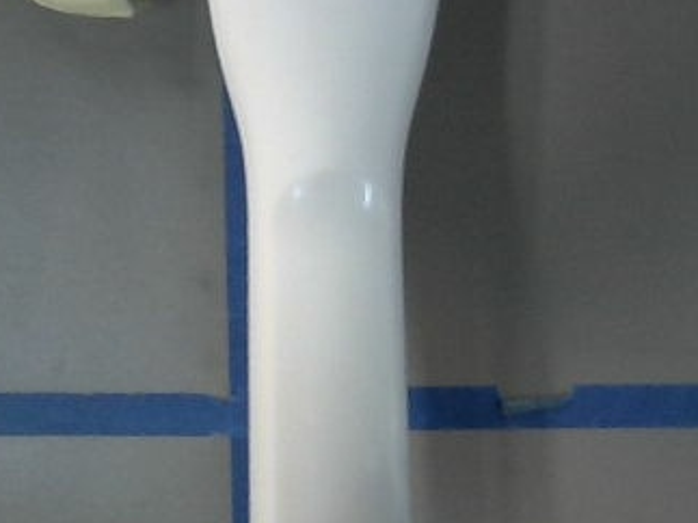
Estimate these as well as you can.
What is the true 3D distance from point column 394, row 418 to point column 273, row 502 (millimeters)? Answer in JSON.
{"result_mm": 22}
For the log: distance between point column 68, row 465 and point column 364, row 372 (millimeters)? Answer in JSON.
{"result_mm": 104}
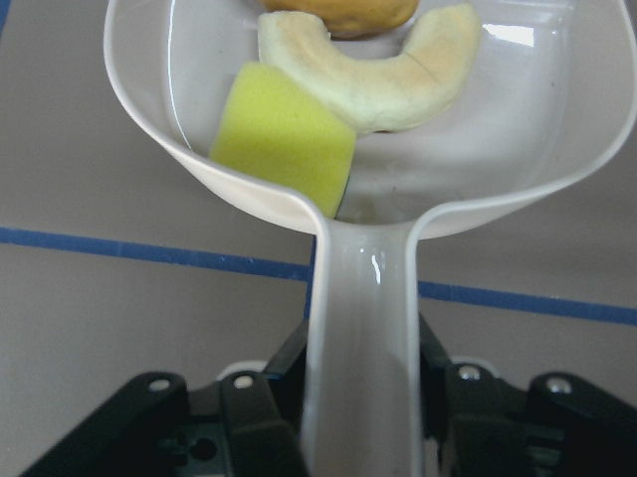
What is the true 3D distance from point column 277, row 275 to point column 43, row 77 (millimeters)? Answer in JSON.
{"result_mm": 207}
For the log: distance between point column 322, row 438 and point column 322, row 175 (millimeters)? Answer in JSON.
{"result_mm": 110}
